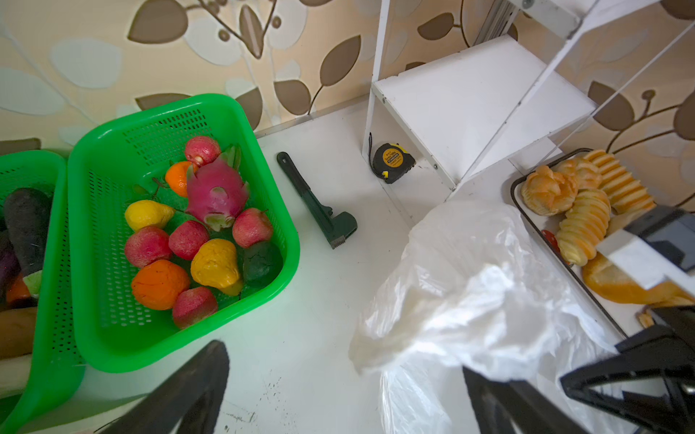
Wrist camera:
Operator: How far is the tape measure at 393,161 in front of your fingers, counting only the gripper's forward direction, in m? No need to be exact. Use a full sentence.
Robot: Measured along the approach axis, the fingertips are short of the tape measure at 393,161 by 0.40 m.
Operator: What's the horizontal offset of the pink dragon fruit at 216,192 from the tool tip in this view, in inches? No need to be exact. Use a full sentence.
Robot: Seen from the wrist camera, the pink dragon fruit at 216,192 is offset from the fingertips by 7 in left.
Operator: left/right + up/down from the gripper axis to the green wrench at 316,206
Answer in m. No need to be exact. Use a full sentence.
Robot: Aligning the claw with the green wrench at 316,206 in the tool frame takes 0.05 m left and 0.10 m down.
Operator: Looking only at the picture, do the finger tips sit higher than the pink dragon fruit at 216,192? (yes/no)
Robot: No.
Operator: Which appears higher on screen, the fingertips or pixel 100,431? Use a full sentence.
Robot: In the image, the fingertips appear higher than pixel 100,431.
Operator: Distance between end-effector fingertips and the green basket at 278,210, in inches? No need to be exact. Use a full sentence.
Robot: The straight-line distance between the gripper tips and the green basket at 278,210 is 11 in.
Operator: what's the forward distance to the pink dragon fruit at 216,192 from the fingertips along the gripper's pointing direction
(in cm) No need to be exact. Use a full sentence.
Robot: Moving straight along its axis, the tool tip reaches the level of the pink dragon fruit at 216,192 after 28 cm.
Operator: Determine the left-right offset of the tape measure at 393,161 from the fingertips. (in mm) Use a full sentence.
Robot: The left/right displacement of the tape measure at 393,161 relative to the tool tip is 96 mm right.
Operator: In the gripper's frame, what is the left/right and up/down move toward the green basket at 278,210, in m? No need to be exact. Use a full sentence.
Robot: To line the gripper up with the green basket at 278,210 in its own frame, it should move 0.09 m left and 0.06 m down.
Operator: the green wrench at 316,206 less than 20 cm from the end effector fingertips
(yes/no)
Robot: No
